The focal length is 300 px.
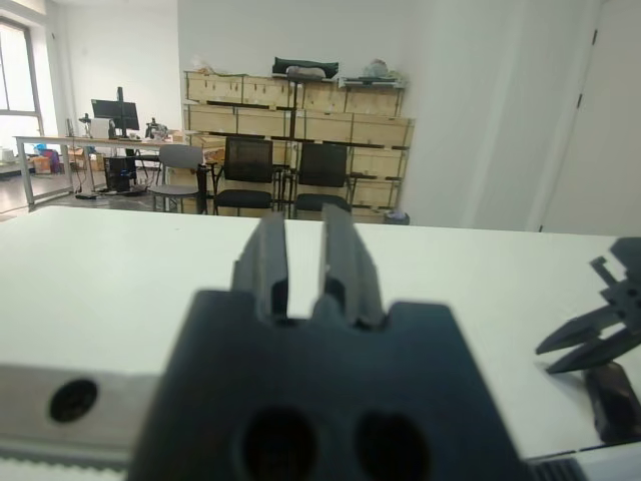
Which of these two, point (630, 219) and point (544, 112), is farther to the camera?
point (544, 112)

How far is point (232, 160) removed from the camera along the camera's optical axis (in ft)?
8.640

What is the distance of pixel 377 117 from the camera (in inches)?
108.86

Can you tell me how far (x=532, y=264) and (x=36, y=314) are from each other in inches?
28.71

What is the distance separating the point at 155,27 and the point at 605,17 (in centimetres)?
429.8

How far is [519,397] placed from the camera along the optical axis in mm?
235

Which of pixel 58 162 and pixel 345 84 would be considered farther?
pixel 58 162

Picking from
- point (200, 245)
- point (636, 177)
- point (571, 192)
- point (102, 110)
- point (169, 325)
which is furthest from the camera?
point (102, 110)

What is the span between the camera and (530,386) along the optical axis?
248 mm

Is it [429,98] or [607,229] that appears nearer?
[607,229]

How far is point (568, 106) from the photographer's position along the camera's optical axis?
8.303ft

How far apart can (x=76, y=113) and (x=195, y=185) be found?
92.45 inches

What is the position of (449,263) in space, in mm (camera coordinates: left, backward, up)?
(-252, -510, -36)

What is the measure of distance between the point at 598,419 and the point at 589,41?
11.857 ft

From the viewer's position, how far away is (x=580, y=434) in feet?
0.664

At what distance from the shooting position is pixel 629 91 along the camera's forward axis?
197.9 centimetres

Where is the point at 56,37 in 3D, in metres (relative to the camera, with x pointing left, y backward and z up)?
(2.949, -3.423, 2.449)

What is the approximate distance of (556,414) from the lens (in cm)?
22.0

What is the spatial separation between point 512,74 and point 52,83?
198.89 inches

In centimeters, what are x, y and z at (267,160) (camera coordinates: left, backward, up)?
(31.4, -265.9, 73.1)

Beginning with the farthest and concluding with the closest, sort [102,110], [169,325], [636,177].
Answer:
[102,110]
[636,177]
[169,325]

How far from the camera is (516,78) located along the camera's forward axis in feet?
8.307

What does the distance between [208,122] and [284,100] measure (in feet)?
2.443
